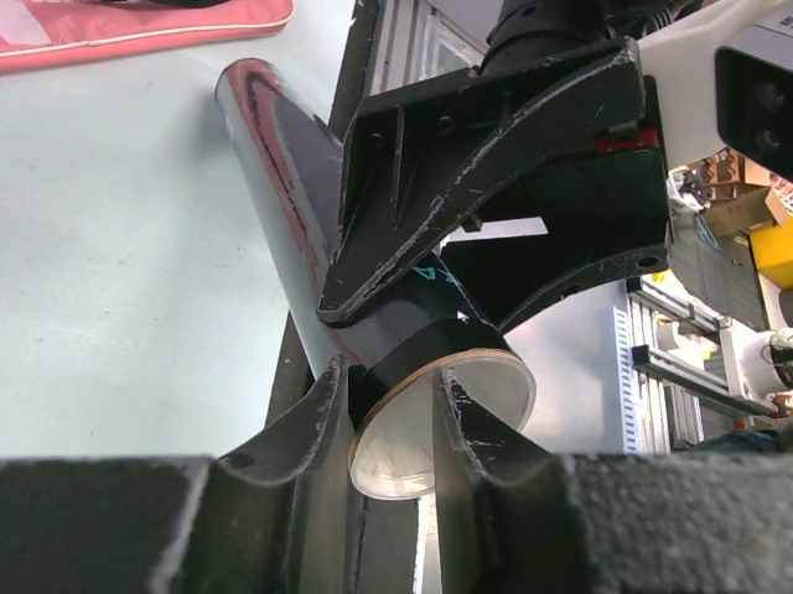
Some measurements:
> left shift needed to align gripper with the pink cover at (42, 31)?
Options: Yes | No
Yes
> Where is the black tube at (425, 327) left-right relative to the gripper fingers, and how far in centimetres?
0.9 centimeters to the right
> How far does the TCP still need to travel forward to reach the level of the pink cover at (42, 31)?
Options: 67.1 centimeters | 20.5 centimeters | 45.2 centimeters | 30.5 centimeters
30.5 centimeters
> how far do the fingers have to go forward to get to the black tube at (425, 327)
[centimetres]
0.5 centimeters
